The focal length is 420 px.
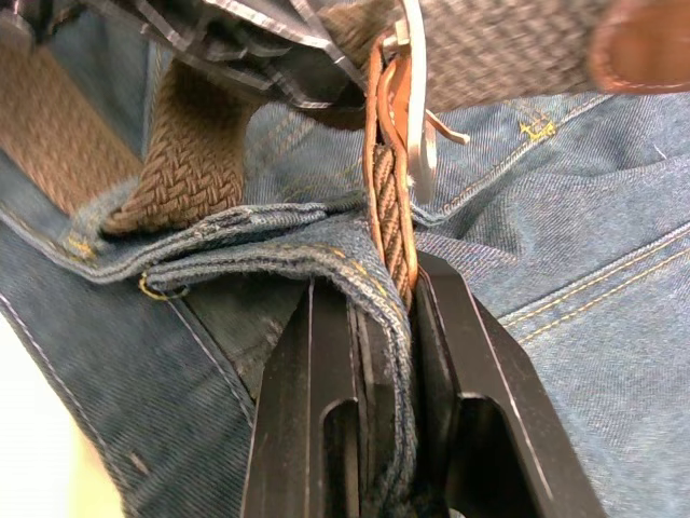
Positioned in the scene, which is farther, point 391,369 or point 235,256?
point 235,256

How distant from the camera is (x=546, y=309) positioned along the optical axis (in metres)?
0.130

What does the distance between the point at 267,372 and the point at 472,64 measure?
0.073 metres

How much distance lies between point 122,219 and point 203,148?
0.029 meters

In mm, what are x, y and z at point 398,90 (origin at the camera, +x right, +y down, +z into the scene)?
(10, -30, 77)

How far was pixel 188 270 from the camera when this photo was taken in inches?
3.84

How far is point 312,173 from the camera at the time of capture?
5.87 inches

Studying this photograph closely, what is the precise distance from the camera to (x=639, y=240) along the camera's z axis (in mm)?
152

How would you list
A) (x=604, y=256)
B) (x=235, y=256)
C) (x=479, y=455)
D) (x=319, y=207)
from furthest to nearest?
(x=604, y=256)
(x=319, y=207)
(x=235, y=256)
(x=479, y=455)

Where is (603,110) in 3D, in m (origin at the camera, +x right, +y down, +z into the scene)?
(0.116, -0.064, 0.189)

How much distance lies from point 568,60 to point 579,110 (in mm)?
125

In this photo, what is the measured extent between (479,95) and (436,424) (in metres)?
0.071

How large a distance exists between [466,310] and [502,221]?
8.8 centimetres

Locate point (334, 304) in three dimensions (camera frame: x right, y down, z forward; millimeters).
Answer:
(-2, 8, 66)

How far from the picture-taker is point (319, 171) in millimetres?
149

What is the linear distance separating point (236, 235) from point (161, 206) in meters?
0.026

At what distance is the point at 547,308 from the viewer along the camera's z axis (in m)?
0.130

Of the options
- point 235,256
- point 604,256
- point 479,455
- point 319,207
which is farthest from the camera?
point 604,256

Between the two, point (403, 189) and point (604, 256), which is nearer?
point (403, 189)

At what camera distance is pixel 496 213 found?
0.485 ft

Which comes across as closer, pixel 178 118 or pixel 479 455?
pixel 479 455

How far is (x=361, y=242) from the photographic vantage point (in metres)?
0.071

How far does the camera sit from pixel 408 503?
2.41 inches
